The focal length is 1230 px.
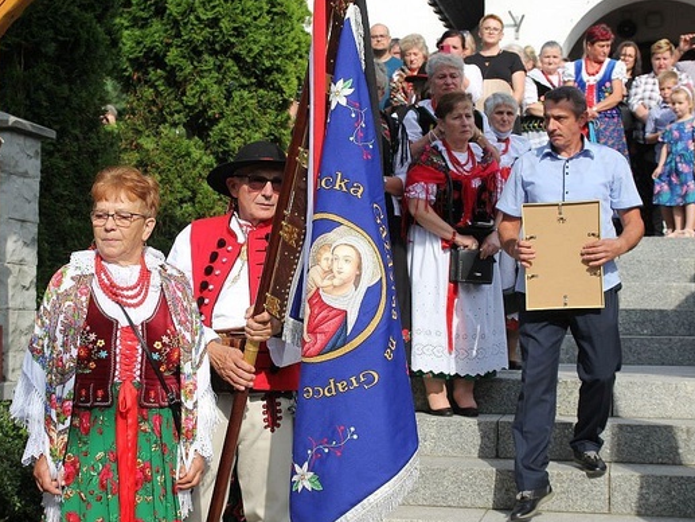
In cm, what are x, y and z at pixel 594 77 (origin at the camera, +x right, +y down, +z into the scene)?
(227, -168, 1133)

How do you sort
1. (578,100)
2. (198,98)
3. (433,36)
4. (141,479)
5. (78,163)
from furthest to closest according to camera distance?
(433,36), (198,98), (78,163), (578,100), (141,479)

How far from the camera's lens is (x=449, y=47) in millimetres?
10144

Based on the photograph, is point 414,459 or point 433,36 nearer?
point 414,459

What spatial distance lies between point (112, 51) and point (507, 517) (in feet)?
16.2

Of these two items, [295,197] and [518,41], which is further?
[518,41]

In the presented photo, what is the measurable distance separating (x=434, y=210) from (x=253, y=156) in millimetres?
2596

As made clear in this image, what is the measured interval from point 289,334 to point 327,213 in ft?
1.51

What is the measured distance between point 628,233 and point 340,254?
2.23 metres

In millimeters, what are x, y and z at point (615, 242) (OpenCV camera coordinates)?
(1299, -88, 5988)

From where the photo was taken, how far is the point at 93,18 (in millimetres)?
8345

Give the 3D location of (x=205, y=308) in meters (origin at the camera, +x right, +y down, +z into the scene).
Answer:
(-0.55, 0.19, 4.75)

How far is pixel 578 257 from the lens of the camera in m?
5.97

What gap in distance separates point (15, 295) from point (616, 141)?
6.15 m

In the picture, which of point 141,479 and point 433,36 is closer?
point 141,479

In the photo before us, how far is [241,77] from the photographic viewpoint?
399 inches

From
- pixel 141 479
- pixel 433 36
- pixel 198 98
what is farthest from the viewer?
pixel 433 36

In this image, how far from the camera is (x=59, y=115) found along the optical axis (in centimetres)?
837

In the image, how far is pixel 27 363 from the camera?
430 cm

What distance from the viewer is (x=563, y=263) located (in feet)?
19.6

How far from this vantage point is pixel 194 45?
10.0 meters

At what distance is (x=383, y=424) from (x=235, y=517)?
885 millimetres

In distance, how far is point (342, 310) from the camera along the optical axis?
4346 millimetres
